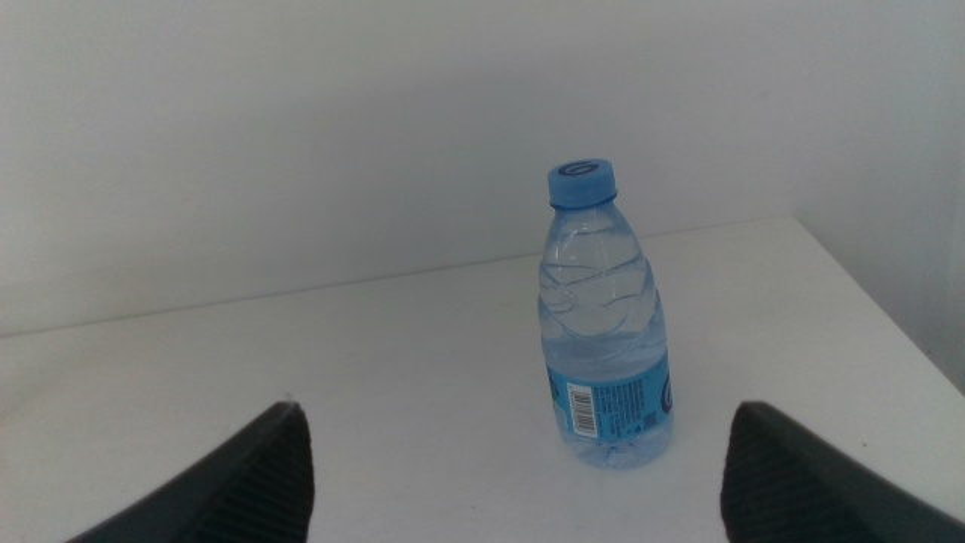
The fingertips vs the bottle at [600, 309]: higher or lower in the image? The fingertips are lower in the image.
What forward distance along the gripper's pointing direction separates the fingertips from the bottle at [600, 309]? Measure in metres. That'd be 0.203 m.
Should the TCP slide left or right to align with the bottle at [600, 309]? Right, judging by the image.
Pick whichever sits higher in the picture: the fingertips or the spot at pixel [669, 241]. The spot at pixel [669, 241] is higher in the picture.
